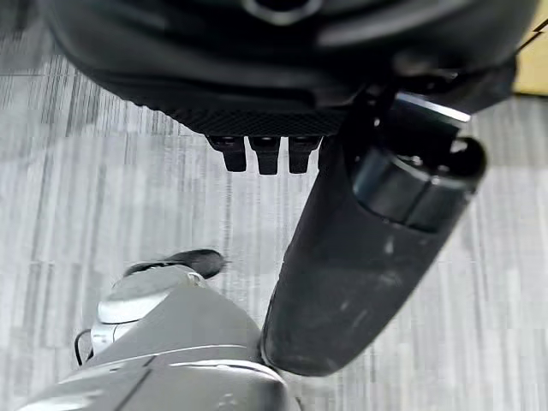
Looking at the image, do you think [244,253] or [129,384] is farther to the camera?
[244,253]

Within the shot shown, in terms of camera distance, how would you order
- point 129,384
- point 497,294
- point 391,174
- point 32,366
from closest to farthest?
point 391,174 < point 129,384 < point 32,366 < point 497,294

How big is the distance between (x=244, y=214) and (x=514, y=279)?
0.716m

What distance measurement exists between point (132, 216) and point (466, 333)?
0.851m

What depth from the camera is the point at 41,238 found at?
1.879 feet

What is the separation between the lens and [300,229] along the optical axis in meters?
0.069

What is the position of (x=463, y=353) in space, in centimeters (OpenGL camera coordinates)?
(43.3, -33.5, -63.4)

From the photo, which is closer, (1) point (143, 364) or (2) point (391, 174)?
(2) point (391, 174)

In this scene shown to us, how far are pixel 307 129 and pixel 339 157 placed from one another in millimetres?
21

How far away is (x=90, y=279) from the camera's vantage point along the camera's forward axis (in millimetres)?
570

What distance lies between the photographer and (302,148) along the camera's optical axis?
127 millimetres

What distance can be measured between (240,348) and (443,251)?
2.210 ft

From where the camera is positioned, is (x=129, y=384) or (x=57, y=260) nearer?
(x=129, y=384)

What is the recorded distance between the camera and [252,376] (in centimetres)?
12.3

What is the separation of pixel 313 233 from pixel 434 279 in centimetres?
71.0

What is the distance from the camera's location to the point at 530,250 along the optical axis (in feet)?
2.261

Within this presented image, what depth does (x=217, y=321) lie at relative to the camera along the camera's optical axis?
180mm

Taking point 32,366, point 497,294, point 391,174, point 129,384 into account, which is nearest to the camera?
point 391,174

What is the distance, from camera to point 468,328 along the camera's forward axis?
25.36 inches

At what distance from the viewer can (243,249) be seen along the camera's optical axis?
0.608 metres

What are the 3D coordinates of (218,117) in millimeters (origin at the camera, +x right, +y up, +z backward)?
(-17, 25, -65)

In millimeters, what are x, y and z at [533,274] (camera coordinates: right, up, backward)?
(653, -153, -681)

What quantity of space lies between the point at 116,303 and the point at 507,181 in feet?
3.019
